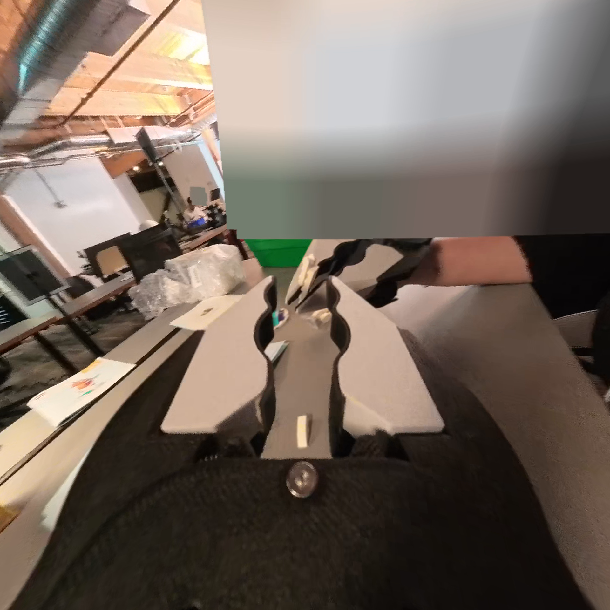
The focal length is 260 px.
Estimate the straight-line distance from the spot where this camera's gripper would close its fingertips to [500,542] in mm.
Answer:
127

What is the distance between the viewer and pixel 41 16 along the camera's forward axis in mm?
2115

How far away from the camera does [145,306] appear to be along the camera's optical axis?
24.62 inches

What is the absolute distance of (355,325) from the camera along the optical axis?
0.10 m

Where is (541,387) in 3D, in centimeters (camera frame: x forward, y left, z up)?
(19.3, -17.8, -6.2)

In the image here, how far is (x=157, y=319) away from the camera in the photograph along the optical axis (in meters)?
0.66

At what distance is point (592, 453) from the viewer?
152 mm

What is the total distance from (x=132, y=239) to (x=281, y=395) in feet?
6.80

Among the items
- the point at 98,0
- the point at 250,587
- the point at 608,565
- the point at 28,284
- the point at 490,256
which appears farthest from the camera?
the point at 98,0

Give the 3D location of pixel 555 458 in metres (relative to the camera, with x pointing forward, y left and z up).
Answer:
(0.155, -0.152, -0.093)

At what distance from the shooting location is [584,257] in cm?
24.9

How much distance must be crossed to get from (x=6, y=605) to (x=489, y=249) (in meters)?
0.53

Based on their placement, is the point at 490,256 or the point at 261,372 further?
the point at 490,256

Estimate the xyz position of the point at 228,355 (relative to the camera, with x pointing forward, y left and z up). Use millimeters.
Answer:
(83, 25, -17)

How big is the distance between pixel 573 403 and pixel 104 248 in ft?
9.55

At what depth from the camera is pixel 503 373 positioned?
213 mm

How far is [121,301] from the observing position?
3.27 meters

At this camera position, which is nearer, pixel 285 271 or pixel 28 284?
pixel 285 271

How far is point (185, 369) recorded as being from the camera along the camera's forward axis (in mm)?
78

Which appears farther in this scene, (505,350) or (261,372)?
(505,350)

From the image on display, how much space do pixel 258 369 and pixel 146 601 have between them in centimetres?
4.8

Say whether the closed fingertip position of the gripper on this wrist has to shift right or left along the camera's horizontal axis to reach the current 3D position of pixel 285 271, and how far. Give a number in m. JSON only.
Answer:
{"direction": "left", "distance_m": 0.047}

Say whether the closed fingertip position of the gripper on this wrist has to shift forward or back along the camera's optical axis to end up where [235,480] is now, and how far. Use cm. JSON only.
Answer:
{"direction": "back", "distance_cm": 10.2}

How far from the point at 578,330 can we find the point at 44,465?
607 mm

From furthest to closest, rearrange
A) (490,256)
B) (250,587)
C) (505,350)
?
(490,256) → (505,350) → (250,587)

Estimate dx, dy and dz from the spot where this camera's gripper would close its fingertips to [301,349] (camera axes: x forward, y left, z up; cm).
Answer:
(18.5, 0.4, -7.3)

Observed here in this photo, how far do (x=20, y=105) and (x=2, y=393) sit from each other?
3.13 metres
